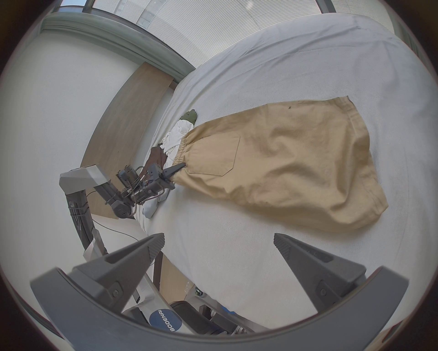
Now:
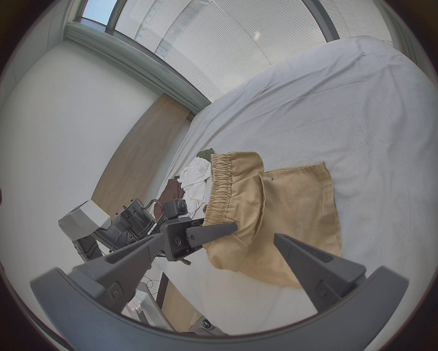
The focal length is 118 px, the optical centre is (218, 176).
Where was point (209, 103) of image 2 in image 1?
[194, 69]
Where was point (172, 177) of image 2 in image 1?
[155, 145]
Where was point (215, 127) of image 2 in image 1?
[198, 89]
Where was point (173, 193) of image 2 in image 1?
[156, 159]
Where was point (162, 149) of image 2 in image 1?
[145, 119]
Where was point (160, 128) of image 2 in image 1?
[142, 98]
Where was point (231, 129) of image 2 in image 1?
[214, 89]
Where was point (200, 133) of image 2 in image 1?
[183, 98]
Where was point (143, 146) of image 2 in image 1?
[124, 118]
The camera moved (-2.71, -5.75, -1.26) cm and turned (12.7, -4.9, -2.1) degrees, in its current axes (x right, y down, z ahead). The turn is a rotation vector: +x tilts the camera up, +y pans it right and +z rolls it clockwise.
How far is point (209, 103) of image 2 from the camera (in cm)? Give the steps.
In image 1: (194, 69)
Lens distortion: too large to triangulate
Depth by eye: about 120.1 cm
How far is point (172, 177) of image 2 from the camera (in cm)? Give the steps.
In image 1: (155, 145)
Lens distortion: too large to triangulate
Depth by eye: about 81.7 cm
